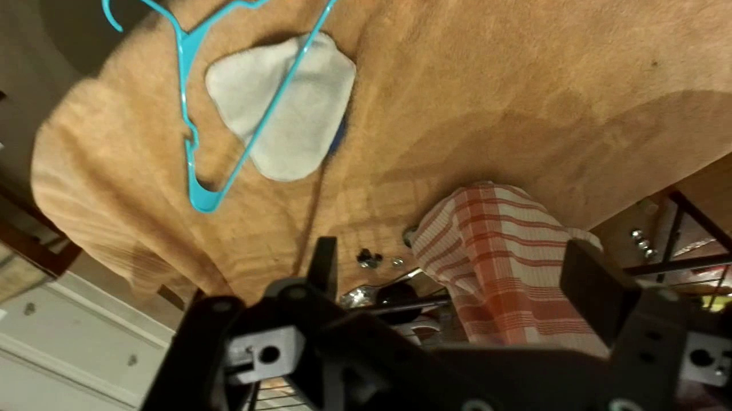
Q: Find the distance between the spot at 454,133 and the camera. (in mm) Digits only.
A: 595
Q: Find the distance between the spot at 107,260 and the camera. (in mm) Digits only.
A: 669
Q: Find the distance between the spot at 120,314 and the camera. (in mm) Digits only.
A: 1770
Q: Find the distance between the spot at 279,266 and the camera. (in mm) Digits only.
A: 729
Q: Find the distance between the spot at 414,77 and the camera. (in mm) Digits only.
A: 547
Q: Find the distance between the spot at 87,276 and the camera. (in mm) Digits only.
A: 1669
